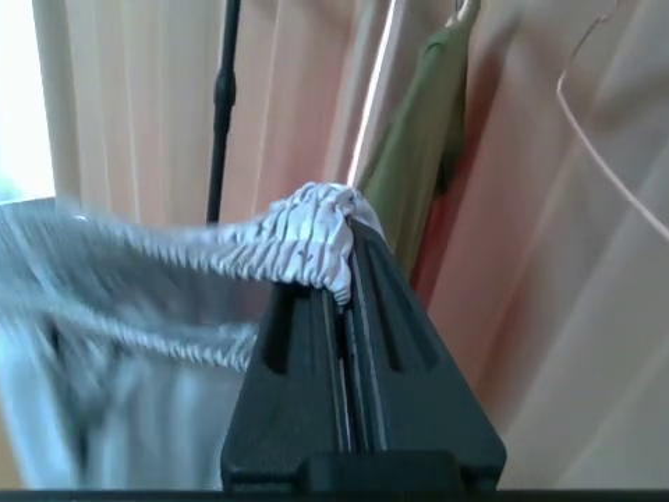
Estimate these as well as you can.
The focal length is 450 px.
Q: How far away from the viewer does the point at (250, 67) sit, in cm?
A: approximately 78.1 centimeters
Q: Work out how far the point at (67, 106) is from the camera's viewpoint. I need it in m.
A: approximately 1.107 meters
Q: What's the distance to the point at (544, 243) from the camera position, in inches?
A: approximately 23.4 inches
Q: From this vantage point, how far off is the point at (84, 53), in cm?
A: approximately 98.2 centimeters
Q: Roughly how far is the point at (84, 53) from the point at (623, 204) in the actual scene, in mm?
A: approximately 1073 millimeters
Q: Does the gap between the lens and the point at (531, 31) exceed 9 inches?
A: yes
